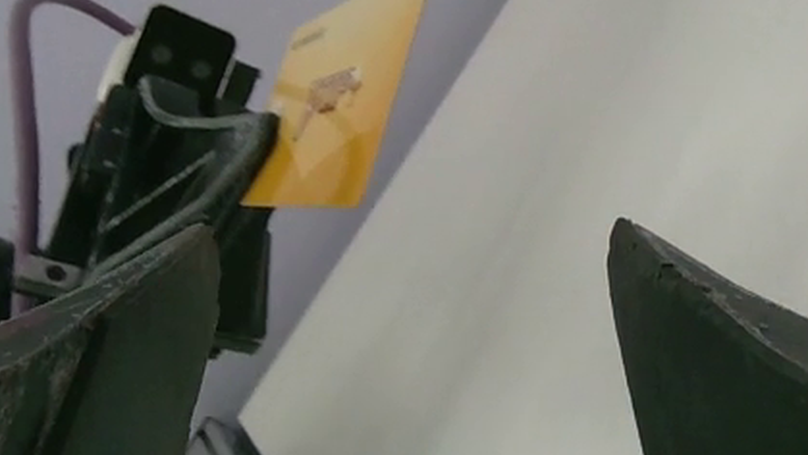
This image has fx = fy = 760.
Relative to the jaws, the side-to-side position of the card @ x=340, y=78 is 1.8 cm to the left.
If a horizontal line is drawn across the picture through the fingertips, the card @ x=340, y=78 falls above it.
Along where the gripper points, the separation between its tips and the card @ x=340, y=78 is 4.2 cm.
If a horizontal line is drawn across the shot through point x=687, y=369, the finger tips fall above it.
